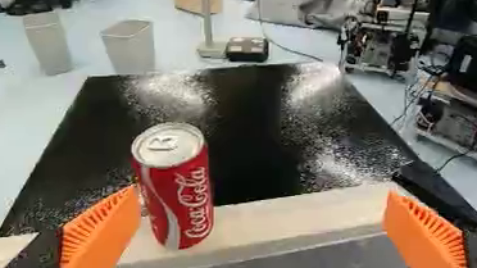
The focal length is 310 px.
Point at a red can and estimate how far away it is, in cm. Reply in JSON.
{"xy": [173, 190], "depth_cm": 24.3}
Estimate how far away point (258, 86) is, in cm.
53.7
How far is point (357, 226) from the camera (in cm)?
30.5
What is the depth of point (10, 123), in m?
1.783
